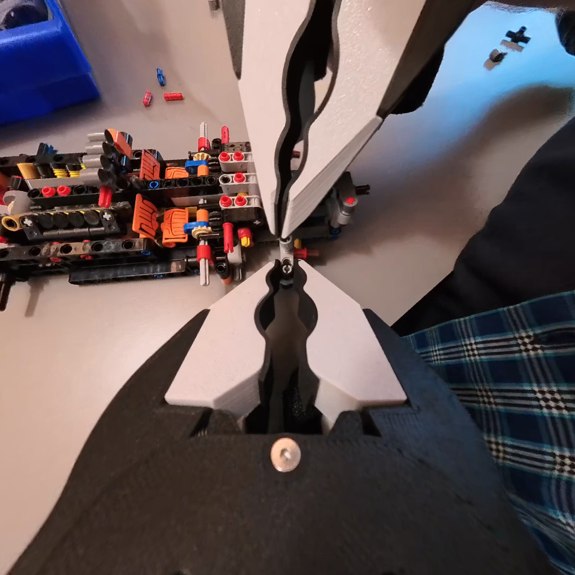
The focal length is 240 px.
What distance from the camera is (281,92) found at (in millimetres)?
93

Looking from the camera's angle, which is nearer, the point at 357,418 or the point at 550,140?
the point at 357,418

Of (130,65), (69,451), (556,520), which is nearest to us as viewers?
(556,520)

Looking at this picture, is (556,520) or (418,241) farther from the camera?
(418,241)

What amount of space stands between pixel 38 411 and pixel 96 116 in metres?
0.224

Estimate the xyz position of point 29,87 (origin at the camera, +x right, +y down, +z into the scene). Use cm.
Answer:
(-18.4, -14.3, 17.2)

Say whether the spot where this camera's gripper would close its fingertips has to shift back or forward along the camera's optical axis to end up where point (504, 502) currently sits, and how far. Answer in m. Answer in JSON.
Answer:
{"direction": "back", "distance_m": 0.106}

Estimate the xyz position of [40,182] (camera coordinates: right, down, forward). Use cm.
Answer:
(-14.2, -6.0, 13.9)

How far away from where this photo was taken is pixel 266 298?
0.331 ft

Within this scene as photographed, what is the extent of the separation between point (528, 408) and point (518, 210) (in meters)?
0.112

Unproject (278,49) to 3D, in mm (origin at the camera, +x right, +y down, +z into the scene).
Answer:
(-3, -86, 87)

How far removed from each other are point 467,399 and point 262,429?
106 mm

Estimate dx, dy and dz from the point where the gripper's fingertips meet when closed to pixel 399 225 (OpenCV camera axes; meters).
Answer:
(0.080, -0.029, 0.021)

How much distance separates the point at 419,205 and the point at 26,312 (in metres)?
0.267

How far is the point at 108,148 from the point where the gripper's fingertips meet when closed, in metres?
0.111

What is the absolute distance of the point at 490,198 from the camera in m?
0.183

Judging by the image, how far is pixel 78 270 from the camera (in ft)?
0.477

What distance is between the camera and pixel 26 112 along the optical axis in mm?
191

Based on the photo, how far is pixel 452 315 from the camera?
153 mm

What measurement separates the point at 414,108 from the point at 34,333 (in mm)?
231

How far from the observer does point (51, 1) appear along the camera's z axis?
149mm

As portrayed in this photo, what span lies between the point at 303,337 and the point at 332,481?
0.098 metres

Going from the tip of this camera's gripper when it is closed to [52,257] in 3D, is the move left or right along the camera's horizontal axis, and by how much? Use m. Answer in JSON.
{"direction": "left", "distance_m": 0.128}

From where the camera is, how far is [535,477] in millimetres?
95

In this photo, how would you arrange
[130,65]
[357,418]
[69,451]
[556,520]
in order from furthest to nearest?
[130,65] → [69,451] → [556,520] → [357,418]

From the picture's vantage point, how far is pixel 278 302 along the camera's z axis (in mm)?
150

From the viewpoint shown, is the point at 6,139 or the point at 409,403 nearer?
the point at 409,403
